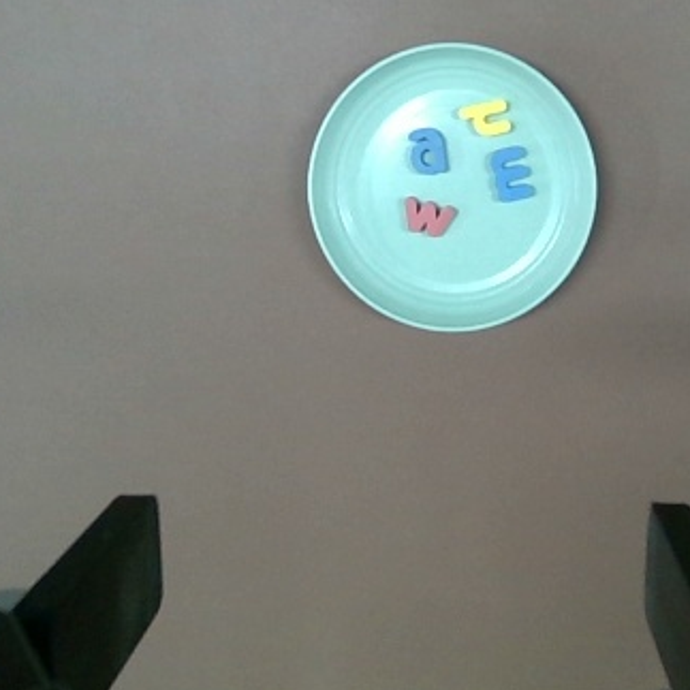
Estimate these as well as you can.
### Is the green plate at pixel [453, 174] within 1 inch of the gripper's line of approach?
nope

### After a 8 inches push forward along its pointing axis, is the end effector still shy of the green plate?
yep

